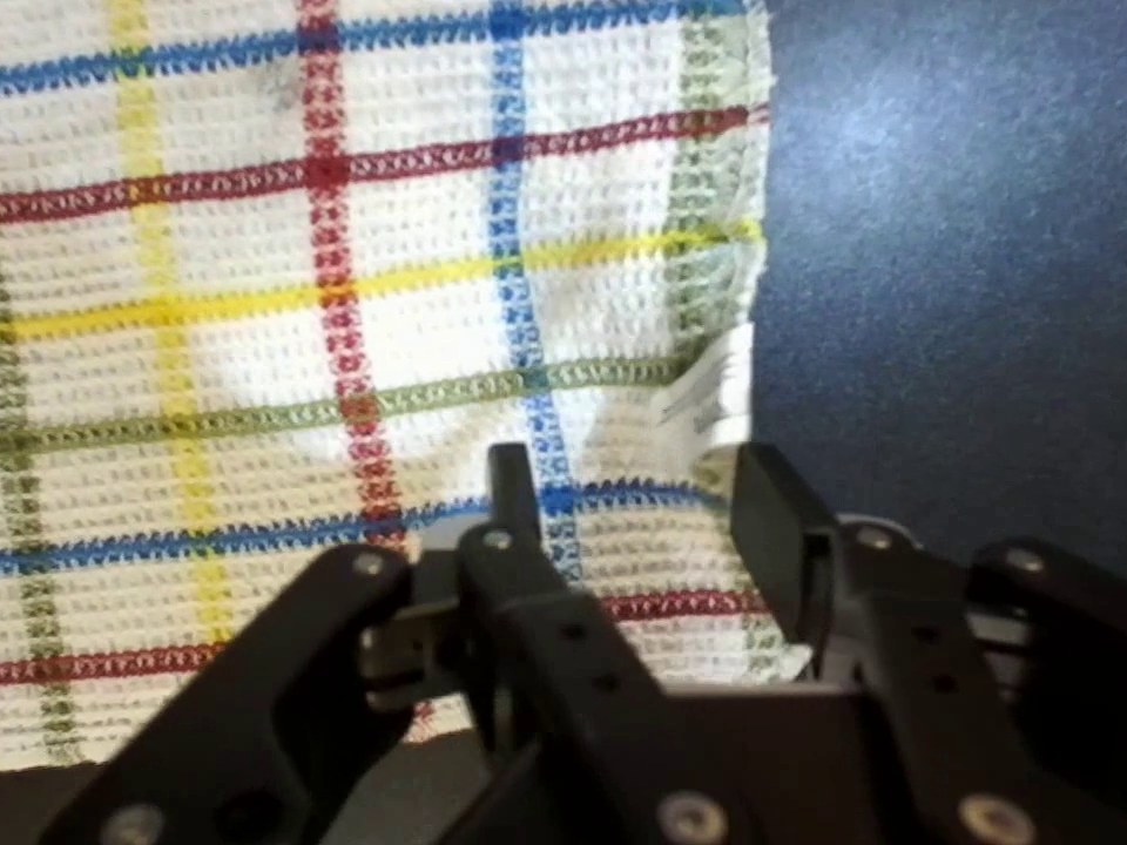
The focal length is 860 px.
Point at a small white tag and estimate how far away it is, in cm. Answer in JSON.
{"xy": [700, 406], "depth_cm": 19.6}
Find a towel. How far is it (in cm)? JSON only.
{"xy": [189, 259], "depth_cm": 20.2}
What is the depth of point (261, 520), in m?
0.209
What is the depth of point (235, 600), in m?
0.212
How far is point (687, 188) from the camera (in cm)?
19.5
